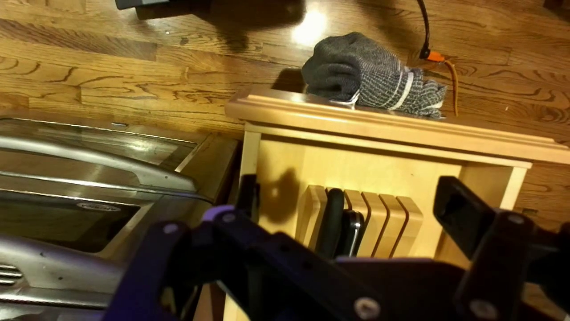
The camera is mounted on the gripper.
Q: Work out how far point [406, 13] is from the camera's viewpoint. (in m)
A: Depth: 1.11 m.
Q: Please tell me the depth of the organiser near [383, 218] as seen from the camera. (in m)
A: Roughly 0.38 m.
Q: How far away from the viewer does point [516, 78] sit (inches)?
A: It's 47 in away.
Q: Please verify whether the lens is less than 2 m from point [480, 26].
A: yes
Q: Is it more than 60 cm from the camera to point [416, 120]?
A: no
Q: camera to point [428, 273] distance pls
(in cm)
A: It's about 9 cm away.
